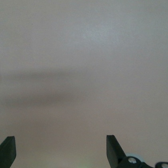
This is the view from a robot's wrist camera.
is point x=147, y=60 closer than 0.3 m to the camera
no
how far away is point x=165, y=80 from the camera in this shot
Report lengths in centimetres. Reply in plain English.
The range from the camera to point x=165, y=80 is 64.0 cm.
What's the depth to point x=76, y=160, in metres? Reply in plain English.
Measured from the camera, point x=76, y=160 is 0.705 m away.
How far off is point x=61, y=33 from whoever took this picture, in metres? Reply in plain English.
The distance between the lens and point x=61, y=33 is 0.575 m.
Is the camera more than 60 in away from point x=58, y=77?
no
